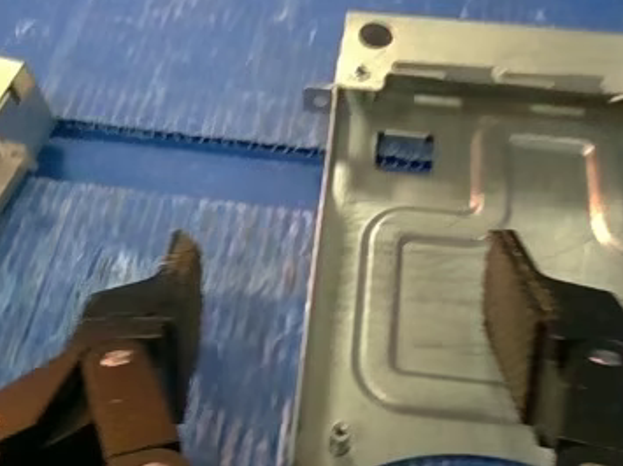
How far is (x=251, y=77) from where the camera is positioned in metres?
0.205

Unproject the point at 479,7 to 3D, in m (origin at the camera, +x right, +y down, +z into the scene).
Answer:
(0.048, -0.065, 0.221)

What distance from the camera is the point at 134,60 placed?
0.209m

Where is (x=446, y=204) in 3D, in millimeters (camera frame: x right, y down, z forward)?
(32, -7, 181)

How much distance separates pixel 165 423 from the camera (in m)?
0.098

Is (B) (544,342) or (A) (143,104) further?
(A) (143,104)

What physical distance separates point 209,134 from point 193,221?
0.086 feet

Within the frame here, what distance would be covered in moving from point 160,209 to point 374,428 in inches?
2.86

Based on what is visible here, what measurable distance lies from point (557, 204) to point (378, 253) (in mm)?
45

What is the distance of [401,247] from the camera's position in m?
0.175

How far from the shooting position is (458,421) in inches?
6.09

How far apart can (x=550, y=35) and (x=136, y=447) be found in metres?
0.135

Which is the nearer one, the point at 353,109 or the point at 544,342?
the point at 544,342

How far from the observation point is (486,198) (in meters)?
0.182

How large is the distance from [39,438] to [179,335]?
0.109 feet

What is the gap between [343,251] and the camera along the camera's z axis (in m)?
0.175

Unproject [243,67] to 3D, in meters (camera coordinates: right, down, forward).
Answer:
(-0.019, -0.045, 0.207)

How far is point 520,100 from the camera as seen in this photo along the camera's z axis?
0.190m

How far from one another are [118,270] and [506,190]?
3.66 inches

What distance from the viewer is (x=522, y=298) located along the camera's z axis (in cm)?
13.8
